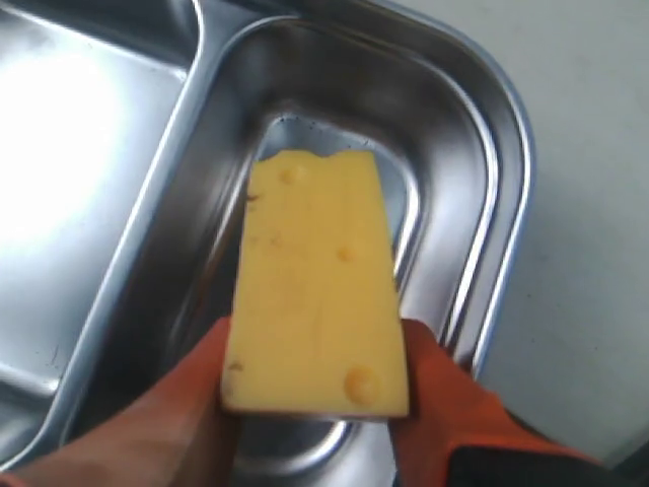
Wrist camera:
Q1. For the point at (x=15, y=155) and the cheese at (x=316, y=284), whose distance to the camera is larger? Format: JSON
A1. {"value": "point at (x=15, y=155)"}

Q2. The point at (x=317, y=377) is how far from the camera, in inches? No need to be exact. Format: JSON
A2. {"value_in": 4}

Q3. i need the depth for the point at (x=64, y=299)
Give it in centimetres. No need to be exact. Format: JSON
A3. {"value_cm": 17}

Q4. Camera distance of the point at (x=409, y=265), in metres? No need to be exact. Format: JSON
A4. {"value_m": 0.18}

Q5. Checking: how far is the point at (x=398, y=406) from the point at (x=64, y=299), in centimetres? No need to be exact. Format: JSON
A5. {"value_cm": 13}

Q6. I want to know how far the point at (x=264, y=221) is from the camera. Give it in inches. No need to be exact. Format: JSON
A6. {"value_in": 5}

